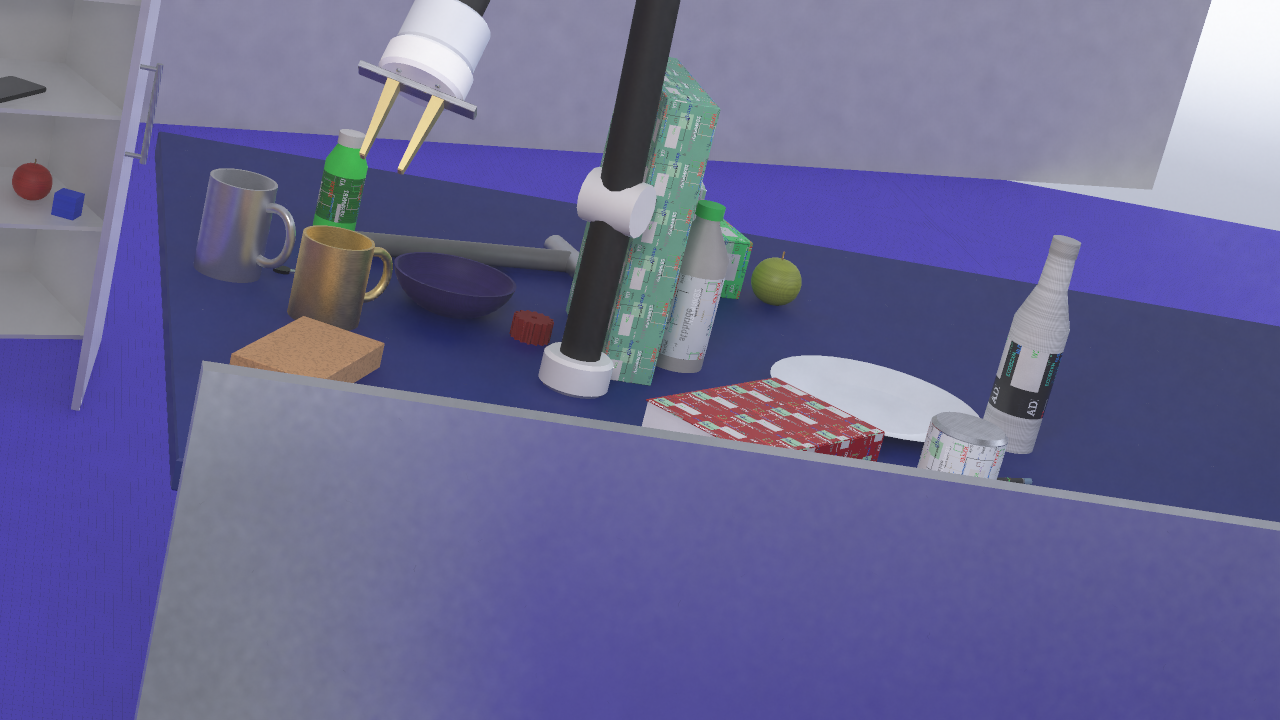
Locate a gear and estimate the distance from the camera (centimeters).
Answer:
(531, 327), 252.7 centimeters

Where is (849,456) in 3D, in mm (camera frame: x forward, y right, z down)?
(2394, 206, 95)

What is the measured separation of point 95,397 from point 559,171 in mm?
2326

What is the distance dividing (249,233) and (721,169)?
4.265m

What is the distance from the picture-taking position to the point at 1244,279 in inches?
272.67

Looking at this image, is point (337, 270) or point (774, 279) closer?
point (337, 270)

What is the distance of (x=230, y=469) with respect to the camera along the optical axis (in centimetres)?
185.5

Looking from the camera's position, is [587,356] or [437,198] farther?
[437,198]

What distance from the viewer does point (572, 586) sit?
6.394ft

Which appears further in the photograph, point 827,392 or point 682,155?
point 827,392

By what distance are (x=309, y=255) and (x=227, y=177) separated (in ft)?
0.564

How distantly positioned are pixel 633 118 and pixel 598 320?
20.9 centimetres

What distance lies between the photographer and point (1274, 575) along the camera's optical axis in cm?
207.7

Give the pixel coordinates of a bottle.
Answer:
(342, 183)

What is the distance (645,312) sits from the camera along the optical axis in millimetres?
2469

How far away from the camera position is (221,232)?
2479 mm

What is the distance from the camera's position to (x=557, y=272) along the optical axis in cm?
279.9

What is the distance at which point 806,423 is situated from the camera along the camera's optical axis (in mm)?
2396

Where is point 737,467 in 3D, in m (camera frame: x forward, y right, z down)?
(1.940, 0.078, 0.086)
